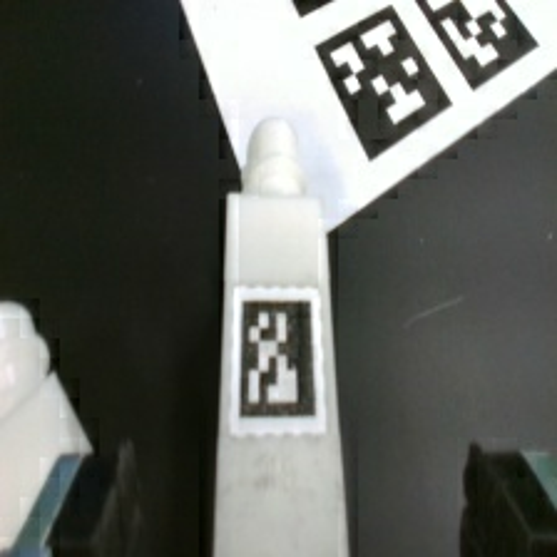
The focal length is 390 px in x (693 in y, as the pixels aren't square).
What is the distance between the point at (399, 75) and pixel (90, 115), measured point to point (m)? Roughly is fine.
=> ~0.14 m
What's the distance to pixel (538, 317) from the camera position (m)? Roughly is fine.
=> ~0.15 m
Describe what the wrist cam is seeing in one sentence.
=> A long white part with a rounded tip and a black-and-white fiducial tag lies on a black surface, with a white sheet of similar tags at the top, part of another white object at the left and dark gripper fingers at the lower edges.
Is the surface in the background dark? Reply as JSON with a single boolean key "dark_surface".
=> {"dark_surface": true}
I want to know how far the point at (399, 75) is from the camera. Use m. Roughly is fine.
=> ~0.19 m
How far does the camera sit from pixel (299, 31) (m)? Roughly is fine.
=> ~0.20 m
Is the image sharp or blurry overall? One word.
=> Blurry
